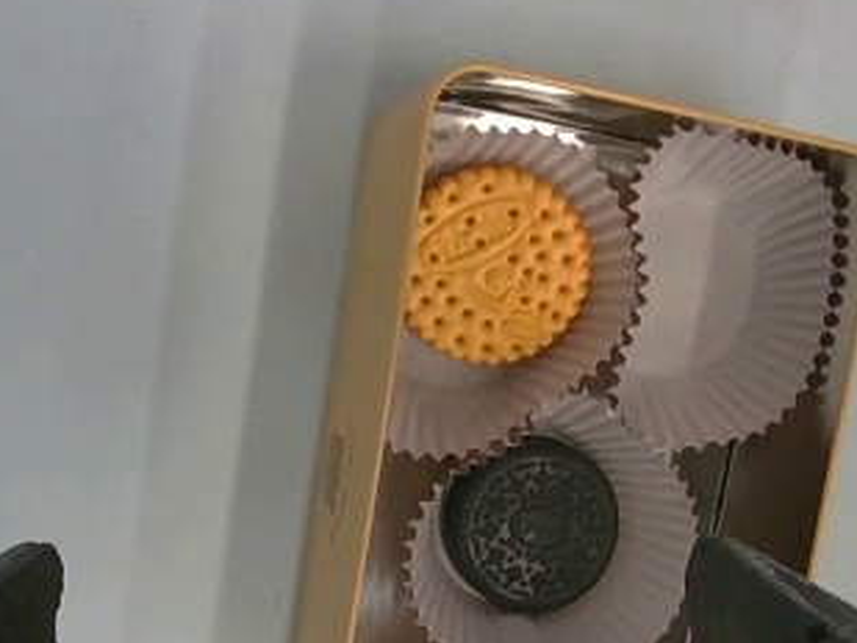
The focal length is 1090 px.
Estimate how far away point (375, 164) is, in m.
0.26
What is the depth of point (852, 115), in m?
0.30
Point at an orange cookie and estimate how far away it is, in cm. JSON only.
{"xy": [500, 259], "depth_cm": 26.1}
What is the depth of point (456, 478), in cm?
27.4
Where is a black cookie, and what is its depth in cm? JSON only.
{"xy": [531, 522], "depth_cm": 27.8}
